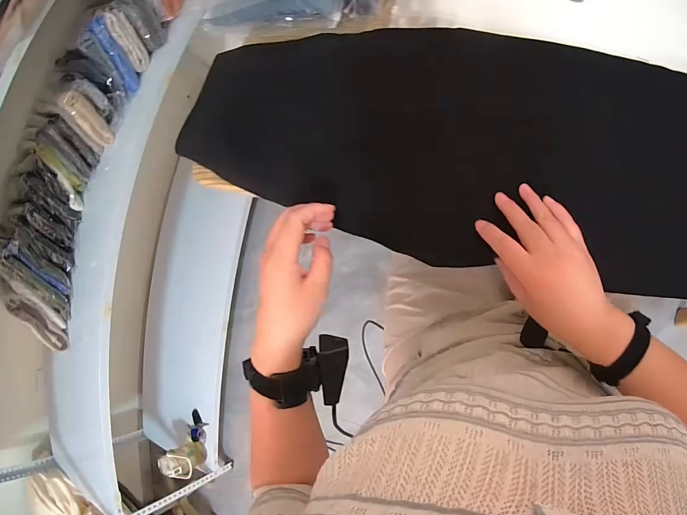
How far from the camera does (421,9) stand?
36.4 cm

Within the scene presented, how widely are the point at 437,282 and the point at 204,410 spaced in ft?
3.406

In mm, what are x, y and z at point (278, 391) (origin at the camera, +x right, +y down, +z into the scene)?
(-62, 118, 315)

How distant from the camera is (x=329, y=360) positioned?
34.5 centimetres

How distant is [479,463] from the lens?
0.179m

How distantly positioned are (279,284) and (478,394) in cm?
17.8

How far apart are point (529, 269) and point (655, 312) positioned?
0.880 m

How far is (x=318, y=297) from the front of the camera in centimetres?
31.6

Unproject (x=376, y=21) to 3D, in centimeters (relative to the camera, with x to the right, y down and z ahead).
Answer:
(2.7, -28.8, 38.7)

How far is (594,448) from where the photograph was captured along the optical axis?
0.544ft

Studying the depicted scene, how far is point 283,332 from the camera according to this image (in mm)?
311

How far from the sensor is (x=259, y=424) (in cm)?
33.1

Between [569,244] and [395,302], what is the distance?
1.100 feet

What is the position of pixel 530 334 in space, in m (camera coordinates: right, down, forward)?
(0.216, 0.092, 0.389)

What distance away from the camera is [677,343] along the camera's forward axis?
783mm

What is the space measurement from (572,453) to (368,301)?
0.987 meters

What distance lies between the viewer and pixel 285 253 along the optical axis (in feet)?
0.998

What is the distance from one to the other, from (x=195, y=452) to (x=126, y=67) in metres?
1.217
